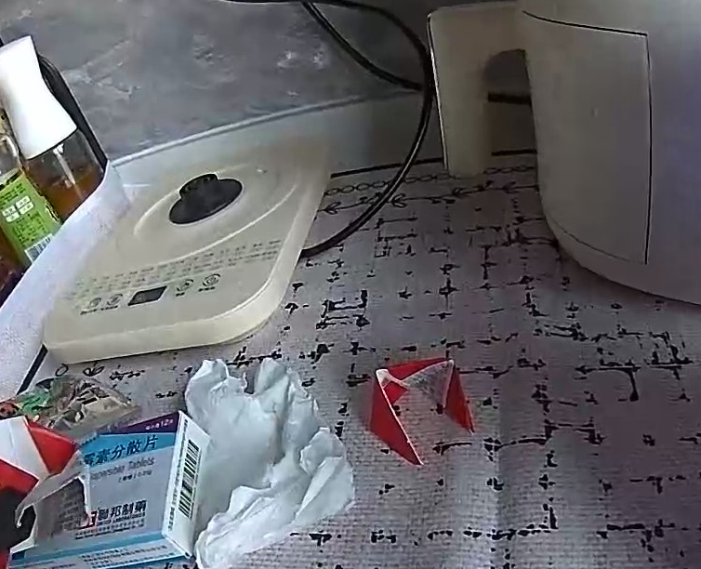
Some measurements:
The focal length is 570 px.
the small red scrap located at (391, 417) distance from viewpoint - 21.7 centimetres
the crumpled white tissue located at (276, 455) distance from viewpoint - 22.5 centimetres
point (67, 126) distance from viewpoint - 43.2 centimetres
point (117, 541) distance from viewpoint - 19.4 centimetres
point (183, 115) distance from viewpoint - 47.8 centimetres
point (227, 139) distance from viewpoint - 47.4 centimetres
